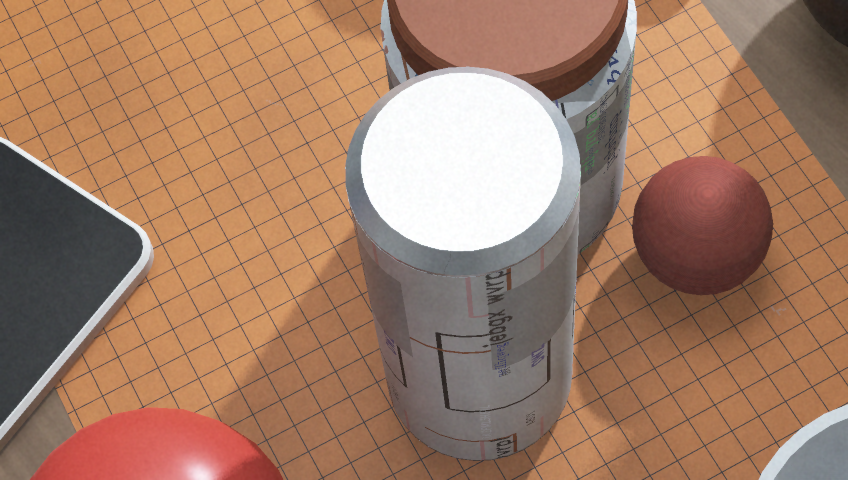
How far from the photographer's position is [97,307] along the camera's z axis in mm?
537

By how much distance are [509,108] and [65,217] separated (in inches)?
7.40

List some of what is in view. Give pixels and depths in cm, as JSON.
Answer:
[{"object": "ball", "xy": [702, 225], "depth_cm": 50.4}]

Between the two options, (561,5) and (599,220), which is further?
(599,220)

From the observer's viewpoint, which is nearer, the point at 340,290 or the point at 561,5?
the point at 561,5

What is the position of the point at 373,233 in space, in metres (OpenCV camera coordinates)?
(-0.011, -0.001, 0.405)

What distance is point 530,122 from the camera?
0.412 metres

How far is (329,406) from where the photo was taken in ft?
1.733

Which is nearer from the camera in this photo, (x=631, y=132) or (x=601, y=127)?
(x=601, y=127)

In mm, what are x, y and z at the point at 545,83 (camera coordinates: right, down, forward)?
(30, -38, 445)

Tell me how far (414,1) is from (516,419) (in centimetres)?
11.6

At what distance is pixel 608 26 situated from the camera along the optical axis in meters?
0.448

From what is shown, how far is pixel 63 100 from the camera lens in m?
0.578

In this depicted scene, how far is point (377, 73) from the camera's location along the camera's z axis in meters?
0.575

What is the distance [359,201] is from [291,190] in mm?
154

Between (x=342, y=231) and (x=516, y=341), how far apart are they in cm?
12.3

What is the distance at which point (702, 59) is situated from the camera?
0.571 meters

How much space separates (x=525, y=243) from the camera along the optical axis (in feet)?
1.315
